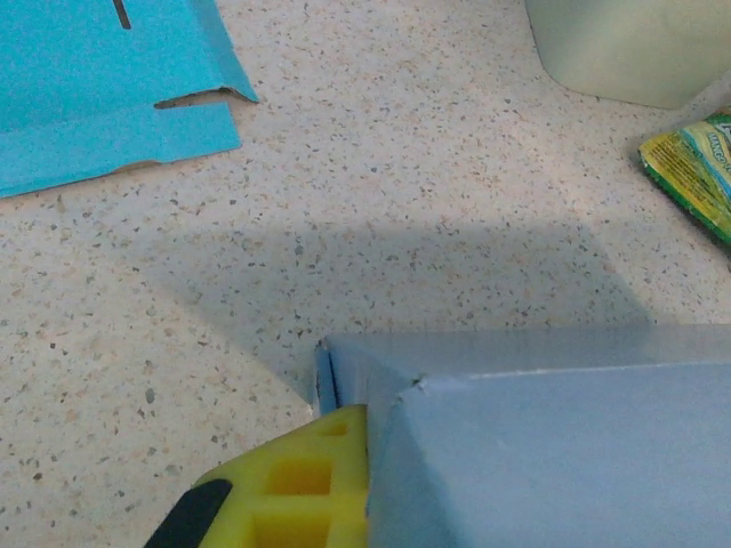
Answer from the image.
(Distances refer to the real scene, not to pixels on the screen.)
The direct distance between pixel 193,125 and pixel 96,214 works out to 2.3 inches.
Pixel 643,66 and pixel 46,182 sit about 13.2 inches from each other.
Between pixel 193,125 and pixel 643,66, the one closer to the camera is pixel 193,125.
